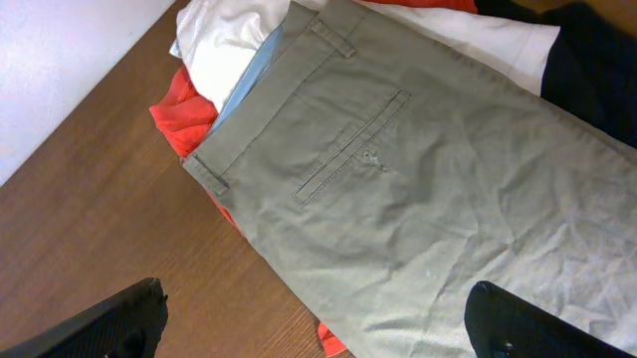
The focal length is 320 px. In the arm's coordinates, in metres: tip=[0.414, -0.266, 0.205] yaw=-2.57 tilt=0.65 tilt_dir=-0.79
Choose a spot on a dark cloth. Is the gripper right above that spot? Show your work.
Dark cloth: at (589, 80)
Spot straight below the gripper: (349, 264)
Error right in the image ≈ 0.203 m
Error up in the image ≈ 0.153 m
Image right, in the arm's axes = (cos(yaw), sin(yaw)) = (cos(-2.57), sin(-2.57)) = (-0.841, -0.541)
Image up, in the arm's axes = (-sin(yaw), cos(yaw)) = (0.541, -0.841)
Move = error right × image right + error up × image up = 0.203 × (-0.841, -0.541) + 0.153 × (0.541, -0.841) = (-0.088, -0.238) m
Target = tip + move = (0.414, -0.266) + (-0.088, -0.238) = (0.326, -0.504) m
Distance to move = √((-0.088)² + (-0.238)²) = 0.254 m
Lined up (within 0.02 m)? 0.254 ≥ 0.02, so no
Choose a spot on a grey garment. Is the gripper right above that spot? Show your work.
Grey garment: at (410, 183)
Spot straight below the gripper: (349, 264)
Error right in the image ≈ 0.051 m
Error up in the image ≈ 0.066 m
Image right, in the arm's axes = (cos(yaw), sin(yaw)) = (cos(-2.57), sin(-2.57)) = (-0.841, -0.541)
Image up, in the arm's axes = (-sin(yaw), cos(yaw)) = (0.541, -0.841)
Move = error right × image right + error up × image up = 0.051 × (-0.841, -0.541) + 0.066 × (0.541, -0.841) = (-0.007, -0.083) m
Target = tip + move = (0.414, -0.266) + (-0.007, -0.083) = (0.407, -0.349) m
Distance to move = √((-0.007)² + (-0.083)²) = 0.083 m
Lined up (within 0.02 m)? 0.083 ≥ 0.02, so no
